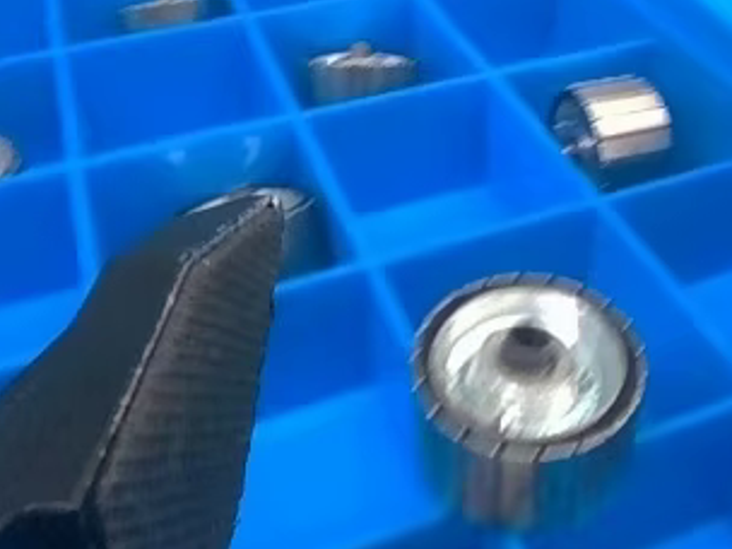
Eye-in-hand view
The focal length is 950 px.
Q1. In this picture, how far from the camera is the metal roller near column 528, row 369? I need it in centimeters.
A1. About 15.3 cm.

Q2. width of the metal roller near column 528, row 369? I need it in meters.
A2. About 0.035 m.

